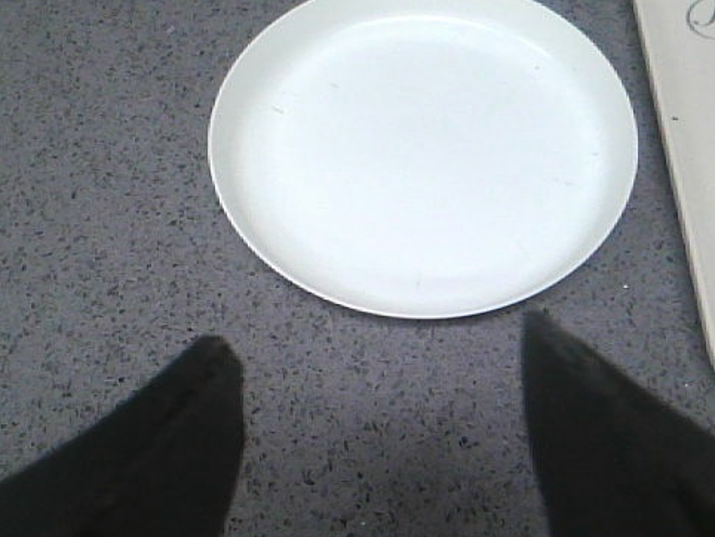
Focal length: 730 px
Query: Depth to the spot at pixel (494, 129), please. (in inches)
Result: Approximately 13.1 in
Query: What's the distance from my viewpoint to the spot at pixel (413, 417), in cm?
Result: Approximately 27.4 cm
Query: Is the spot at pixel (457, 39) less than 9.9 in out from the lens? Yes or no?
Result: No
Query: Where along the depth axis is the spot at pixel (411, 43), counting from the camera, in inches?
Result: Approximately 14.2 in
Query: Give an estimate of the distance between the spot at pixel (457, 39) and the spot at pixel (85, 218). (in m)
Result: Approximately 0.196 m
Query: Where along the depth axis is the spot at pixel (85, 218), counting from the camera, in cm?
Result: Approximately 32.5 cm
